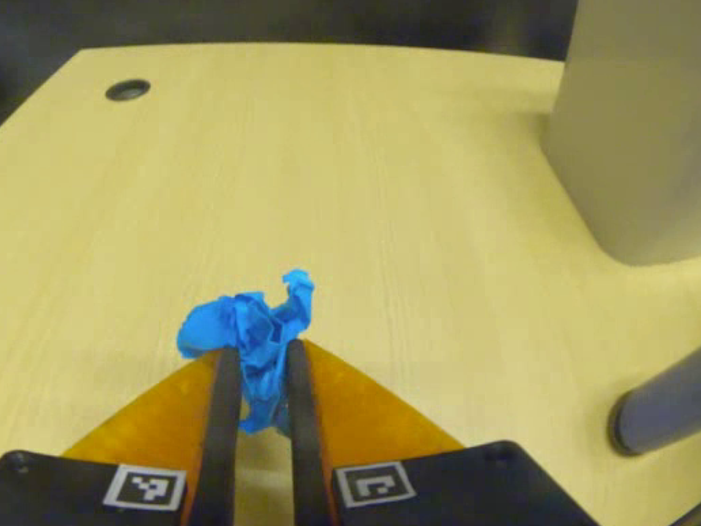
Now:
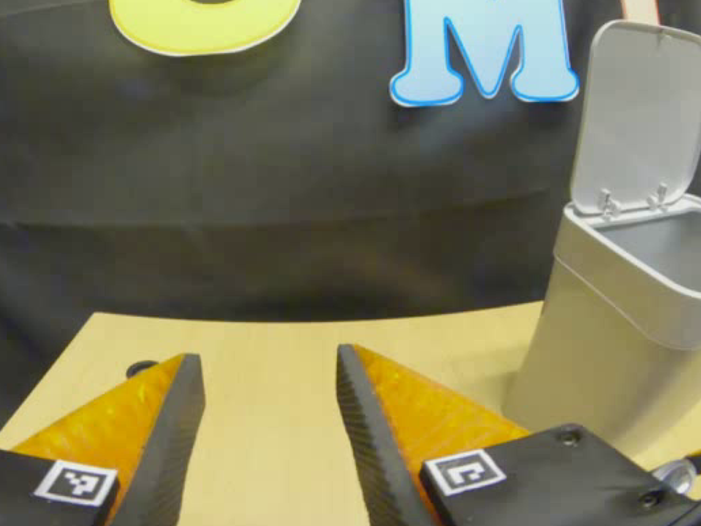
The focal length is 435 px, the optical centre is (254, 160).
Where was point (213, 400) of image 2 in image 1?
[209, 117]
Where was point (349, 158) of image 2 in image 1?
out of view
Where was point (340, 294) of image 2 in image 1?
[356, 24]
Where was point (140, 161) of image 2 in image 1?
out of view
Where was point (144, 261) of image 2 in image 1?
out of view
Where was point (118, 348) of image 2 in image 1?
[107, 80]
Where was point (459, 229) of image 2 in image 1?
out of view
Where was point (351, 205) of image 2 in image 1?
out of view
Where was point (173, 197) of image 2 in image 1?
out of view
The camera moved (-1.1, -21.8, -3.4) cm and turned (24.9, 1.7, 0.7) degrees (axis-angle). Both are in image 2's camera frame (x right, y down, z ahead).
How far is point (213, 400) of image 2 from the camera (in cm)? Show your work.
In image 1: (209, 117)
Lens distortion: too large to triangulate
Depth by eye ≈ 52.9 cm
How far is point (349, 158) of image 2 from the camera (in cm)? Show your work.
In image 1: out of view, so can't triangulate
Depth by eye ≈ 66.1 cm
